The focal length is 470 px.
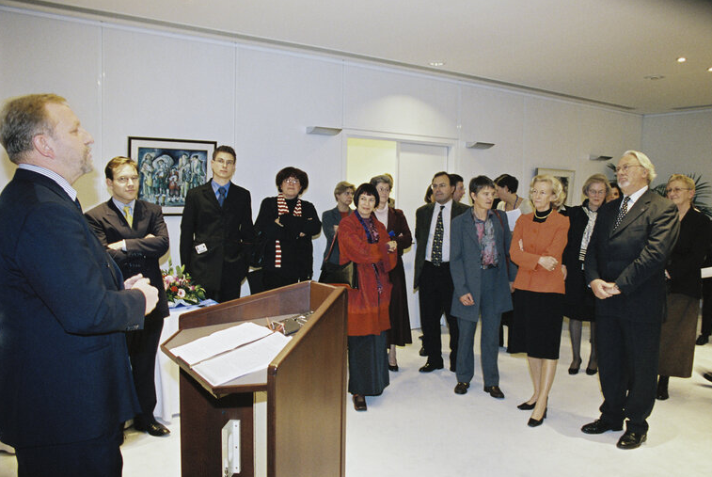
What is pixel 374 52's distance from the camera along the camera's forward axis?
17.6ft

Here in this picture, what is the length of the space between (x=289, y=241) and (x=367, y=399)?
1.58 m

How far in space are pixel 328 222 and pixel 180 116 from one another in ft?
6.03

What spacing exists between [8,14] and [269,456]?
15.2 feet

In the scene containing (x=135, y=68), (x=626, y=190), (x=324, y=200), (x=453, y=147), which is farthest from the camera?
(x=453, y=147)

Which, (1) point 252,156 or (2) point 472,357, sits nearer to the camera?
(2) point 472,357

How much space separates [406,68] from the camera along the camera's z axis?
604 cm

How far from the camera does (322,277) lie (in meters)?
4.11

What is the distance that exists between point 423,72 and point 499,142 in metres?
1.67

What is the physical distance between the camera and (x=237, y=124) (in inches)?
199

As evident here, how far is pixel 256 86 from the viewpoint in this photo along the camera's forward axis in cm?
513

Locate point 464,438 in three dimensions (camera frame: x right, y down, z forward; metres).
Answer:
(0.74, 1.38, 3.27)

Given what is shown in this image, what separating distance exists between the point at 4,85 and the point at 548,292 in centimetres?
476

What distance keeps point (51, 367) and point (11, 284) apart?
27cm

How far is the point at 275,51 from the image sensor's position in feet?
17.1

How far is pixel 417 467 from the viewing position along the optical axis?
2.90m

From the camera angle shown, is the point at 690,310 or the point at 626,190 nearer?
the point at 626,190

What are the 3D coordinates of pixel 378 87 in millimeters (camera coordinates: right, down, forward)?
(283, -1886, 5947)

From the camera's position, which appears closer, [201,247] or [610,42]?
[201,247]

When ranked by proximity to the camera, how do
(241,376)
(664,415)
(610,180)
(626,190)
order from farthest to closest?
(610,180), (664,415), (626,190), (241,376)

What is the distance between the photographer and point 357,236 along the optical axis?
3.53 metres

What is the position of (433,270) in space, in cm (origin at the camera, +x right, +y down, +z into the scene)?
(74, 31, 454)

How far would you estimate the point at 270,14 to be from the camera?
13.9ft
